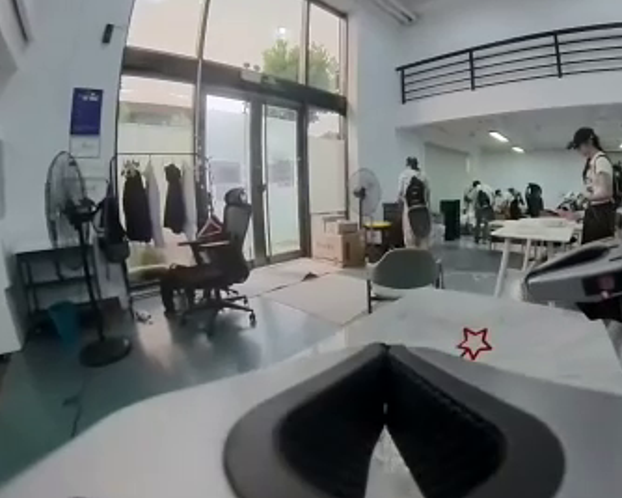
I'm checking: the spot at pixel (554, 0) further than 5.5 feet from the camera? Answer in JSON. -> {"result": true}
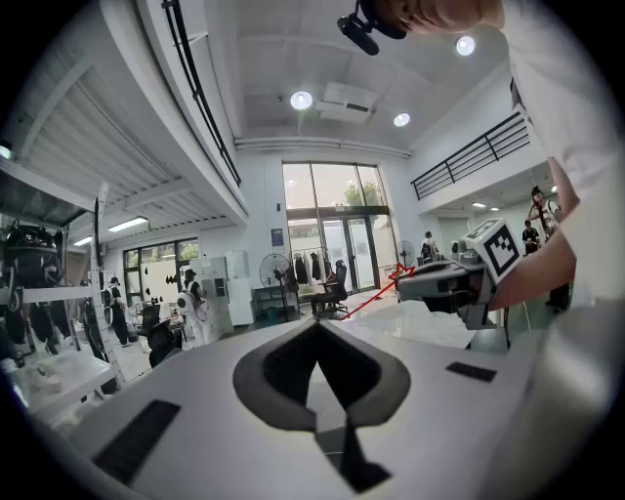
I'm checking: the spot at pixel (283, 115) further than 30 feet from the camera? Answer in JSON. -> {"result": false}
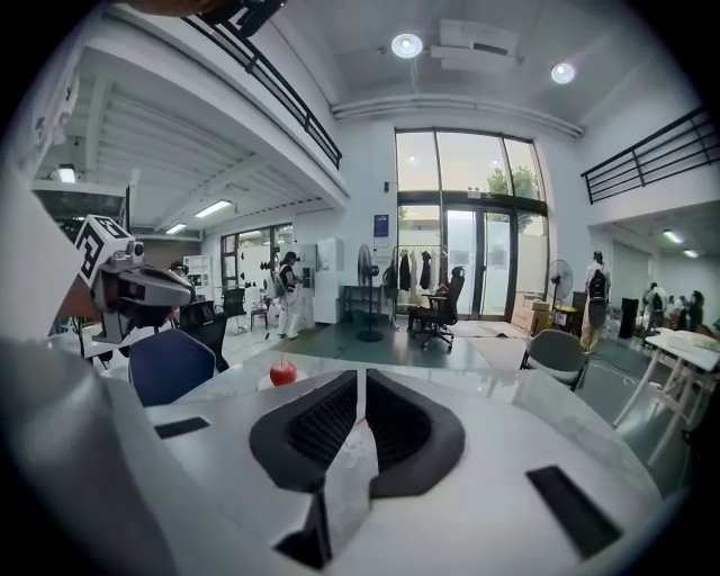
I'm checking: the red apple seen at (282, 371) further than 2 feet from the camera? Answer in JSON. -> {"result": false}
